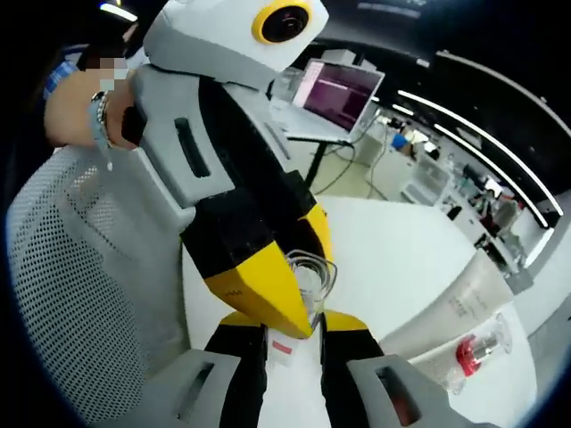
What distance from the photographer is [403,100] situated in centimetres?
348.6

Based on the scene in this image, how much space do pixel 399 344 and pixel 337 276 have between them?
14.9cm

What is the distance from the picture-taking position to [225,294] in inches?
2.27

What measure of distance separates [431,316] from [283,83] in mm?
4484

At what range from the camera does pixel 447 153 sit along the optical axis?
3.32 m

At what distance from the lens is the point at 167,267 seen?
0.647 feet

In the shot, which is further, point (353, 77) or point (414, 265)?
point (353, 77)

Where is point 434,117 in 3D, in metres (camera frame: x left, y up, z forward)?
(-3.440, 2.661, 3.260)

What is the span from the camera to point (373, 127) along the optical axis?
2.72 m

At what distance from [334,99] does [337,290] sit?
0.56 metres

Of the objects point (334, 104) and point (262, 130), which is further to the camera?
point (334, 104)

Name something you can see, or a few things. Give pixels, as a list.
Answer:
- mesh chair (84, 295)
- clear cap (314, 272)
- white bottle (453, 308)

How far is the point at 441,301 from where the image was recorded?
0.12 m

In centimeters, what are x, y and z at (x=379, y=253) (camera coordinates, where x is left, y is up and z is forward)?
(-17.1, -6.4, 36.4)

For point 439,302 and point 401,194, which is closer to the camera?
point 439,302

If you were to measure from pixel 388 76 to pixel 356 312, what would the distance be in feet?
17.31

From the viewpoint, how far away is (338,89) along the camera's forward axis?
0.49 m

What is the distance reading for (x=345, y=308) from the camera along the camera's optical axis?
0.792 feet
